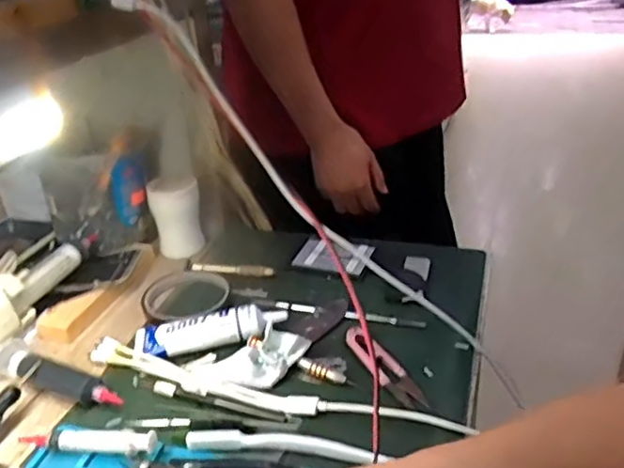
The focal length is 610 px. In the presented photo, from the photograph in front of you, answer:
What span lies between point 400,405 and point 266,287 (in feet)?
0.686

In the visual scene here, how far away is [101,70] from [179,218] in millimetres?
180

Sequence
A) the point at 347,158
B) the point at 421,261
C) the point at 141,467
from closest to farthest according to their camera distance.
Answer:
1. the point at 141,467
2. the point at 421,261
3. the point at 347,158

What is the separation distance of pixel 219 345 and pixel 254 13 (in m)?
0.399

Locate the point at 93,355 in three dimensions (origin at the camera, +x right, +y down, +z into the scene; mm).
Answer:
(-189, 105, 530)

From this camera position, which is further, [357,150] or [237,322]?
[357,150]

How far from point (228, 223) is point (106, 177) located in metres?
0.149

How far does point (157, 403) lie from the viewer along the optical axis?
1.570 feet

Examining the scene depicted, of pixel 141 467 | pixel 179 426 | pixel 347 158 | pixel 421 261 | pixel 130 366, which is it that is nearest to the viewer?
pixel 141 467

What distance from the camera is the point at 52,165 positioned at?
0.622 meters

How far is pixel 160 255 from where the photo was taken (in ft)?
2.249

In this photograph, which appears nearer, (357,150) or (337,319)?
(337,319)

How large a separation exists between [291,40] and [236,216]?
21.9cm

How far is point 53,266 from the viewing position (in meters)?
0.582

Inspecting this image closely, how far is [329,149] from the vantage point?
2.614 feet

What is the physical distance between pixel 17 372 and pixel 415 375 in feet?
1.076

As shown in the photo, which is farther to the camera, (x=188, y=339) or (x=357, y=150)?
(x=357, y=150)

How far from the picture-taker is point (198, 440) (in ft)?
1.417

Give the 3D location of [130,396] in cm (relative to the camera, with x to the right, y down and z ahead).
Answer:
(-14.5, 12.9, 48.9)

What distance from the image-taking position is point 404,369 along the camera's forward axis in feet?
1.613

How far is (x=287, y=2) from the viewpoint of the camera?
2.344 ft

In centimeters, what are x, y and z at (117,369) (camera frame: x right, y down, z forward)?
(-16.7, 11.6, 52.4)

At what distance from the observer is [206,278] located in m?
0.623
